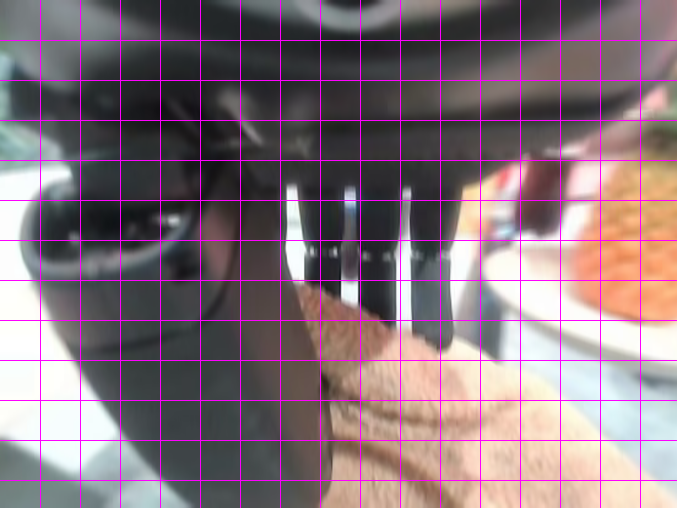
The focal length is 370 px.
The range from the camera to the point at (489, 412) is 93 mm.
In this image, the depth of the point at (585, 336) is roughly 233 mm.
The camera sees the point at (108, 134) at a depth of 51 mm.
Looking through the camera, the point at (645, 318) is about 246 mm away.
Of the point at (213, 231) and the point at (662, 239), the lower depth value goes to the point at (213, 231).
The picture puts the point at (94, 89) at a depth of 48 mm.
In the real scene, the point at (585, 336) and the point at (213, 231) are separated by 258 mm, point to point.
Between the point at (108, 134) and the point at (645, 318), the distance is 314 mm.
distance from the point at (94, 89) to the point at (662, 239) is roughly 305 mm
